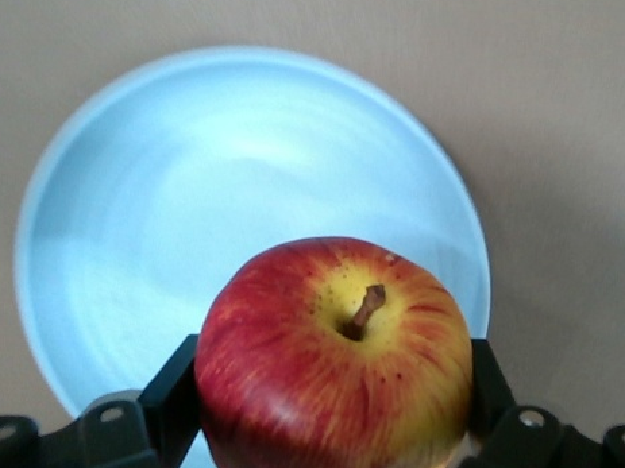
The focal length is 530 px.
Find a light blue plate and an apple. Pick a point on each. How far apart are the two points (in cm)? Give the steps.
Light blue plate: at (218, 154), depth ≈ 22.2 cm
Apple: at (334, 352), depth ≈ 11.7 cm
Difference across the image ≈ 7.5 cm
Depth difference = 22.2 − 11.7 = 10.5 cm
Total distance = √(difference across the image² + depth difference²) = √(7.5² + 10.5²) = 12.9 cm
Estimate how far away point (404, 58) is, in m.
0.218
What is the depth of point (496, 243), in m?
0.227
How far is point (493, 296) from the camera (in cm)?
23.0
